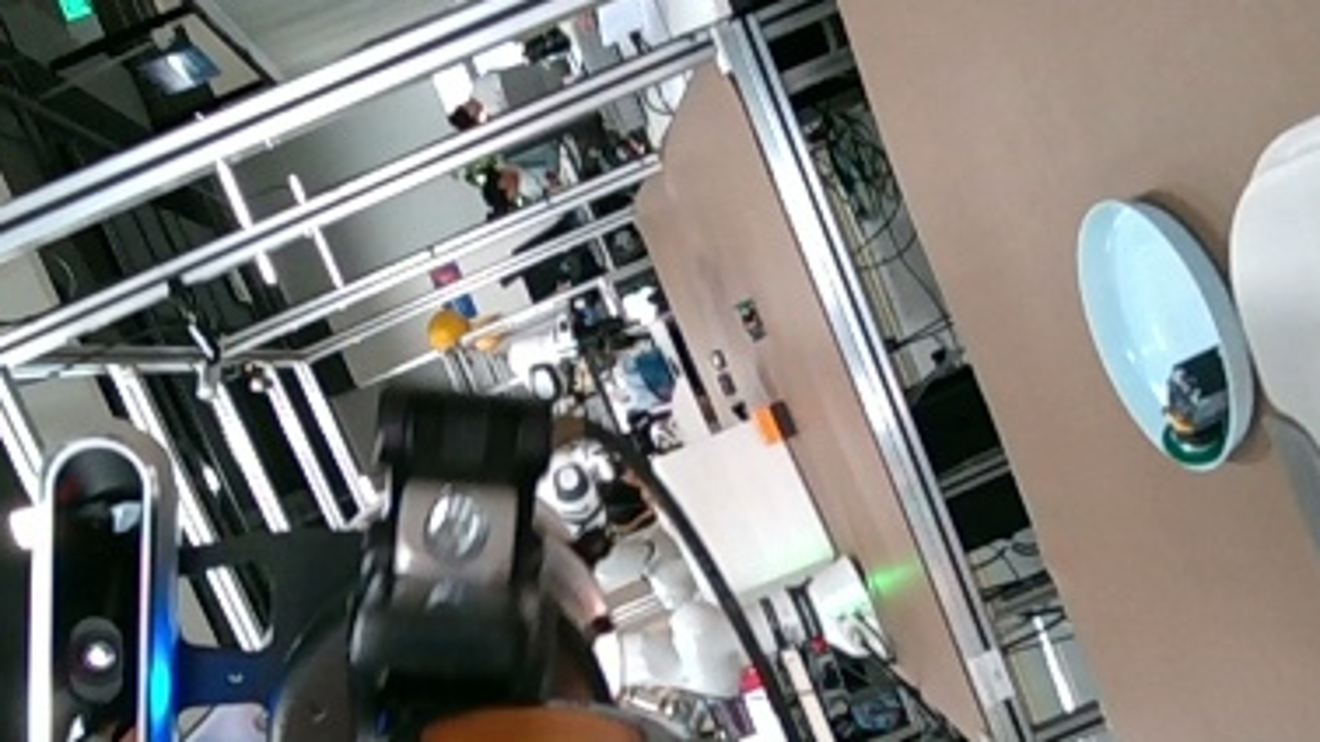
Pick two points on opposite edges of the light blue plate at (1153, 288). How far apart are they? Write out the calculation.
Actual size ≈ 17.7 cm
Edge pixels: (1115, 201), (1220, 464)
Apparent size = sqrt((1220 - 1115)^2 + (464 - 201)^2) = 283 px
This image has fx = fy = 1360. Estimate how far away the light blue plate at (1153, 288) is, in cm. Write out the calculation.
Depth = focal length * actual size / apparent size = 1360 * 17.7 / 283 = 85.1 cm
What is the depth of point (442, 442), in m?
0.210
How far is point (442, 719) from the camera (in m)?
0.159
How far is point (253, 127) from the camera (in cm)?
129.1
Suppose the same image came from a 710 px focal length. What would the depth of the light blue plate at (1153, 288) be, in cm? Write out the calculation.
Depth = focal length * actual size / apparent size = 710 * 17.7 / 283 = 44.4 cm
